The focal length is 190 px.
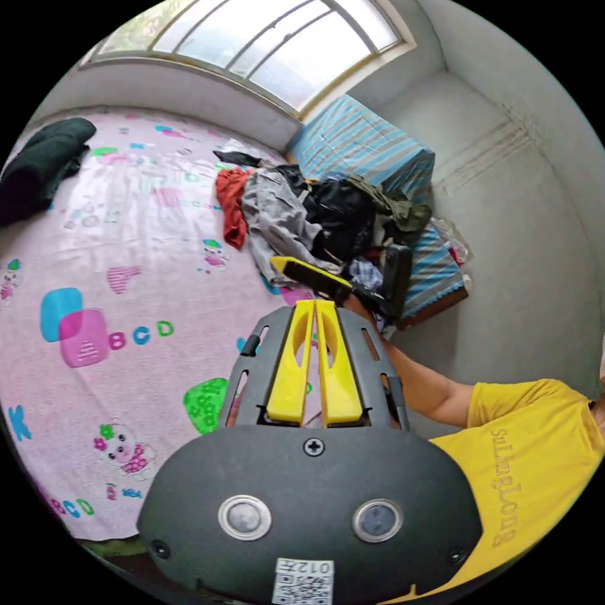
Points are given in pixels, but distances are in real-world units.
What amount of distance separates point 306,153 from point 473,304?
2.449 m

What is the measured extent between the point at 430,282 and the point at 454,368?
1218mm

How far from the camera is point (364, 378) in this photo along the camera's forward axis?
0.235 feet

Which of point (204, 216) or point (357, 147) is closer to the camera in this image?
point (204, 216)

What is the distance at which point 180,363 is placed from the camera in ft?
1.384

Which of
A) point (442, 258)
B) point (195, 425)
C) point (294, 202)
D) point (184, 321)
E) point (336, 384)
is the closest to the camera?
point (336, 384)

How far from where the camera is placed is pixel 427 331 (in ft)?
6.079

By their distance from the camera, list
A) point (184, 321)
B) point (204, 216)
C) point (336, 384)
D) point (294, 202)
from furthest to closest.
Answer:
point (294, 202)
point (204, 216)
point (184, 321)
point (336, 384)

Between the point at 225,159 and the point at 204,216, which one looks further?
the point at 225,159

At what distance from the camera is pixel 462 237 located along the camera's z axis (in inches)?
50.58

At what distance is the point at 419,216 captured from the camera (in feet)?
4.065

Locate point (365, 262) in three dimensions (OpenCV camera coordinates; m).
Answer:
(0.368, -0.234, 1.049)

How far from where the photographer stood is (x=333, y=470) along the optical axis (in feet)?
0.130

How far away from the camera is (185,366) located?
0.426m

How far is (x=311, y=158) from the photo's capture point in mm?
1676

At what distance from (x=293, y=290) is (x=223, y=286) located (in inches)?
13.62

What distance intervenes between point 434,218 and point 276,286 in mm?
1468

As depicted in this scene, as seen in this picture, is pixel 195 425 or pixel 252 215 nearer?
pixel 195 425

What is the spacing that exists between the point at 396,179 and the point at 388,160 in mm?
193

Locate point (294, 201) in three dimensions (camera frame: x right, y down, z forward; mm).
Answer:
(-47, -543, 929)

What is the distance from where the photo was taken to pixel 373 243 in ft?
3.525

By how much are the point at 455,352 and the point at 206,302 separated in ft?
7.858

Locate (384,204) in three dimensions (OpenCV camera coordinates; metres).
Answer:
(0.528, -0.638, 1.050)
